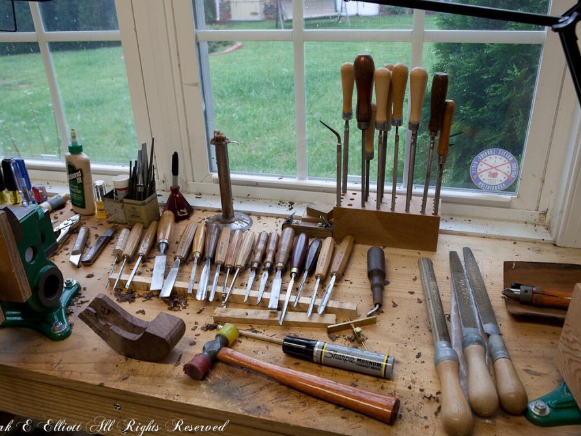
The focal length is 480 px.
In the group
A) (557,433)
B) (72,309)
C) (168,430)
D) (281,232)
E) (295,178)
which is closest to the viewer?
(557,433)

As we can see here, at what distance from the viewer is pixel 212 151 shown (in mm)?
1453

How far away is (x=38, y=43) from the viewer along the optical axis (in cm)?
145

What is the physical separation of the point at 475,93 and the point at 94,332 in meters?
1.02

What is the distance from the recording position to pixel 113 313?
871mm

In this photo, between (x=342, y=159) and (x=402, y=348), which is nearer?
(x=402, y=348)

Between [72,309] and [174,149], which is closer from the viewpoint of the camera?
[72,309]

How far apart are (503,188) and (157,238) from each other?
2.99 feet

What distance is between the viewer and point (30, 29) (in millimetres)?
1434

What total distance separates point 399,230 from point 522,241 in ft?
1.05

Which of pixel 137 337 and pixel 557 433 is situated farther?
pixel 137 337

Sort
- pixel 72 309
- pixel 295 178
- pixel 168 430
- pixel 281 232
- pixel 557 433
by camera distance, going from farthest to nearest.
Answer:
pixel 295 178 → pixel 281 232 → pixel 72 309 → pixel 168 430 → pixel 557 433

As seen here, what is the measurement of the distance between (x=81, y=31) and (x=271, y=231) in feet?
2.67

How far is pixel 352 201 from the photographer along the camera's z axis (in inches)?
46.5

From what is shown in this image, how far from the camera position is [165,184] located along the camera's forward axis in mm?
1497

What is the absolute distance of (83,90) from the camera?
58.6 inches

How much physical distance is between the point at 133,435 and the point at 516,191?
42.2 inches

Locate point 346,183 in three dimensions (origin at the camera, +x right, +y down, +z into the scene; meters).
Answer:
(0.14, -0.09, 1.23)

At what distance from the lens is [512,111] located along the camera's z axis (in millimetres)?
1183

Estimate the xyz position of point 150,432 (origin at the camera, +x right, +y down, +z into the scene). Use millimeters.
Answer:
(-242, 371, 826)

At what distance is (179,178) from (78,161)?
0.97ft

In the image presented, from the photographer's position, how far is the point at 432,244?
1134mm

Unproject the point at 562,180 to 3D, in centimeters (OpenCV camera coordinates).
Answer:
(67, -9, 118)
